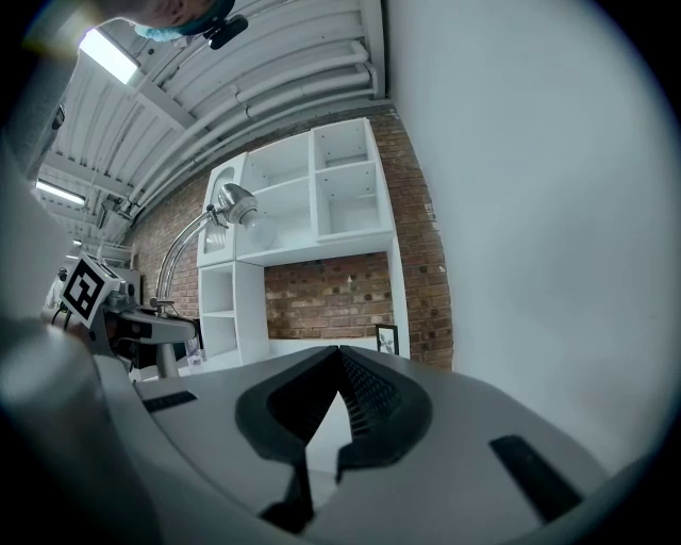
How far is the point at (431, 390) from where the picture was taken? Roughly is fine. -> 5 cm
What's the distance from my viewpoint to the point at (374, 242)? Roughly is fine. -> 63 cm
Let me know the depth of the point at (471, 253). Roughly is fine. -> 54 cm
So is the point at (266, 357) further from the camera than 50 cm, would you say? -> yes
